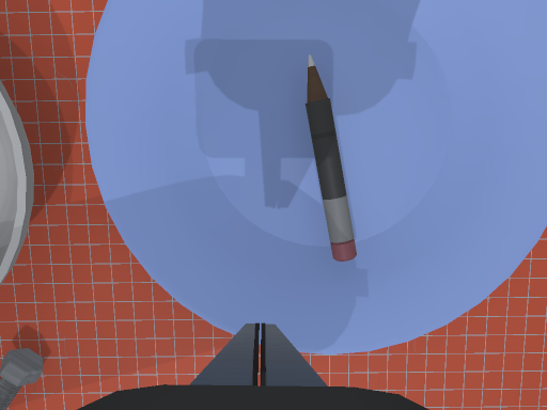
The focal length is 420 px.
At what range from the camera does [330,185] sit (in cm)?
17.0

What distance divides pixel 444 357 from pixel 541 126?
11.0cm

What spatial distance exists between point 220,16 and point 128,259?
0.113 meters

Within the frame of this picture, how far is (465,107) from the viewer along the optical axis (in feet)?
0.576

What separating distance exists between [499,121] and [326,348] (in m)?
0.116

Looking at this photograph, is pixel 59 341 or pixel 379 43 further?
pixel 59 341

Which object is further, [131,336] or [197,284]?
[131,336]

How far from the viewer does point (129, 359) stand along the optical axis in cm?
19.9

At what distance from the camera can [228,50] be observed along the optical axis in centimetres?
17.5

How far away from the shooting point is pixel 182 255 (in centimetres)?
17.3

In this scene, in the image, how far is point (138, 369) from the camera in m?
0.200

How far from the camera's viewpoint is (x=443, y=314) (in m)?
0.170

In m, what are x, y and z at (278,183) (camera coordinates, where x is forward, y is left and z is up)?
(0.183, -0.002, 0.010)

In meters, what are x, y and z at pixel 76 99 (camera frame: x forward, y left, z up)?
(0.182, 0.085, 0.046)

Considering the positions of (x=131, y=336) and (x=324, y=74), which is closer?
(x=324, y=74)

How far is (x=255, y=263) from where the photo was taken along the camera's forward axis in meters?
0.182

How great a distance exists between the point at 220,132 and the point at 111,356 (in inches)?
4.61
